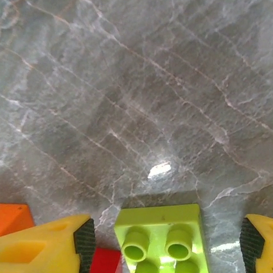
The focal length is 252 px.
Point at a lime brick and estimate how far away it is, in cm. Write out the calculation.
Pixel: (160, 246)
Endpoints: (122, 251), (203, 245)
Size in pixels = √((203 − 122)² + (251 − 245)²) = 81 px
True size ≈ 2.9 cm
Depth = focal length × true size ÷ size in pixels = 252 × 2.9 ÷ 81 = 9.0 cm
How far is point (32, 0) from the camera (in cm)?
7.2
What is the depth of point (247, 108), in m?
0.076
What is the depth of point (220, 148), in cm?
8.3
